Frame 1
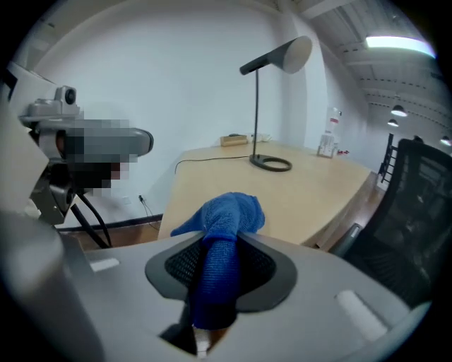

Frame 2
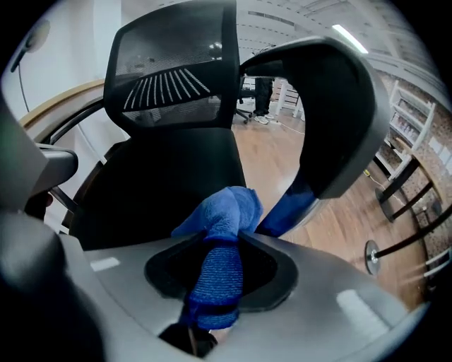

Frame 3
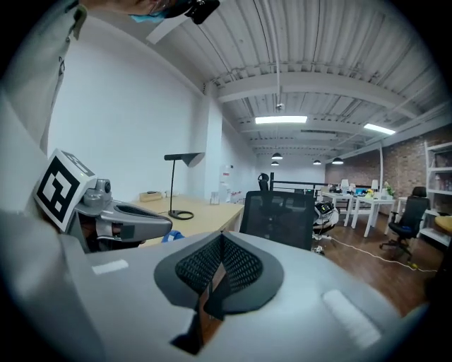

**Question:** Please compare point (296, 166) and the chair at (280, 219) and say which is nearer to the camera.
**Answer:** The chair at (280, 219)

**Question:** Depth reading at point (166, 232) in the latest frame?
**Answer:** Approximately 14.1 cm

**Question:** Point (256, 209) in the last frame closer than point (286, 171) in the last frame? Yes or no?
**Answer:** Yes

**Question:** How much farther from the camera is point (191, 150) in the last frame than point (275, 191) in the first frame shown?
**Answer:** 149.4 cm

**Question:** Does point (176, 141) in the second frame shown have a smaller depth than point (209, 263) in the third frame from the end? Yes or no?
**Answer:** No

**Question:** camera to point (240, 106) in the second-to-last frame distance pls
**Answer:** Approximately 209.6 cm

